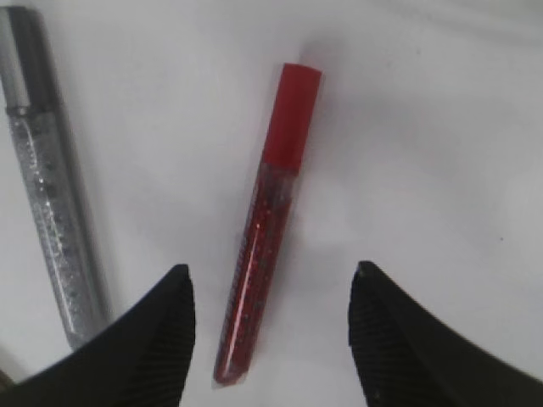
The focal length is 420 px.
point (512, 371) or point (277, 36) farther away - point (277, 36)
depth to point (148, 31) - 5.4 inches
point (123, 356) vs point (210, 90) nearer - point (123, 356)
